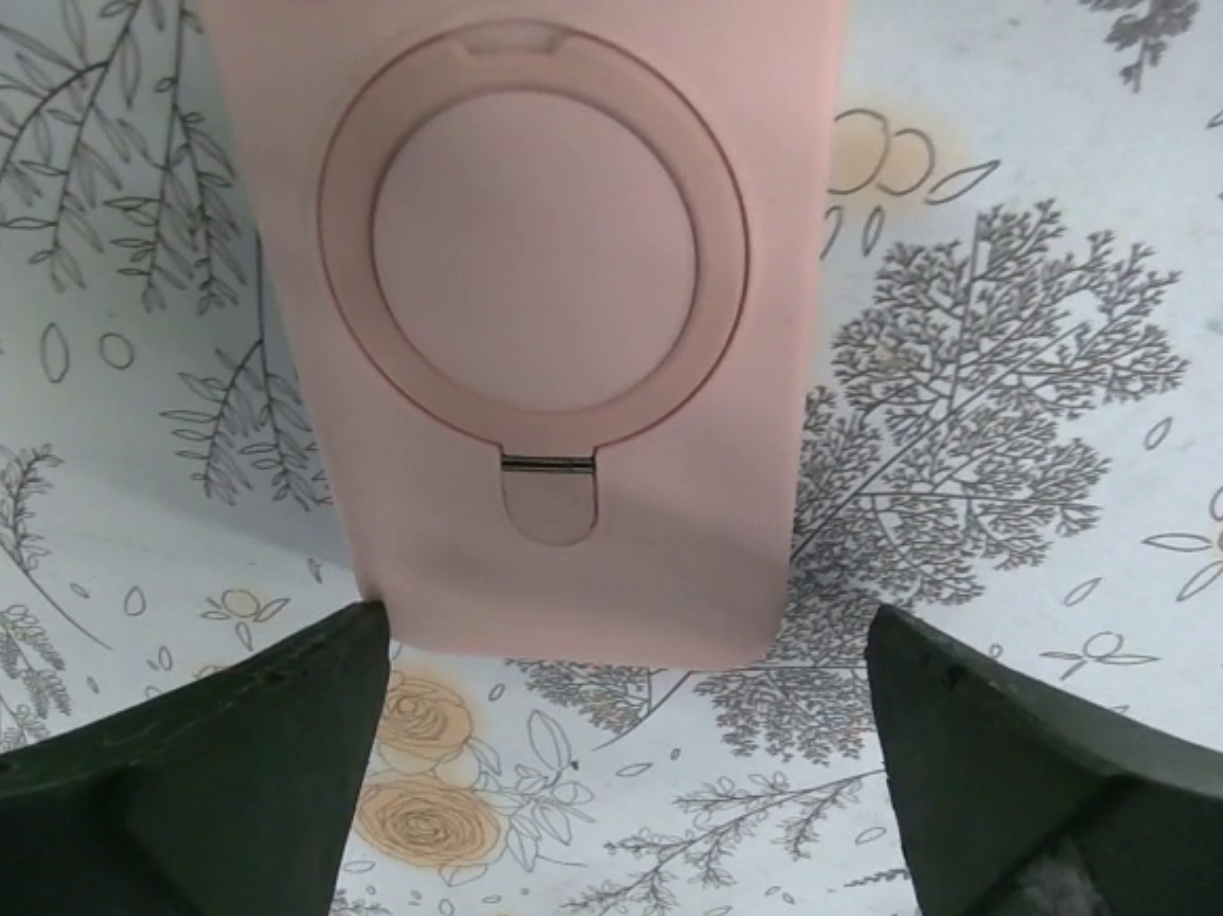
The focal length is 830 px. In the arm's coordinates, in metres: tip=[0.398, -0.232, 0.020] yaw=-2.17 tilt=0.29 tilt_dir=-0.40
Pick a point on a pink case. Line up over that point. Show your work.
Pink case: at (540, 212)
Going straight down, the gripper lands at: (625, 622)
Gap right in the image ≈ -0.011 m
Gap up in the image ≈ 0.073 m
Image right, in the arm's axes = (cos(yaw), sin(yaw)) = (cos(-2.17), sin(-2.17)) = (-0.564, -0.826)
Image up, in the arm's axes = (-sin(yaw), cos(yaw)) = (0.826, -0.564)
Move = gap right · image right + gap up · image up = -0.011 · (-0.564, -0.826) + 0.073 · (0.826, -0.564) = (0.067, -0.032) m
Target = tip + move = (0.398, -0.232) + (0.067, -0.032) = (0.465, -0.264) m
Length of the move = √(0.067² + (-0.032)²) = 0.074 m
Lined up before moving (within 0.02 m)? 0.074 ≥ 0.02, so no
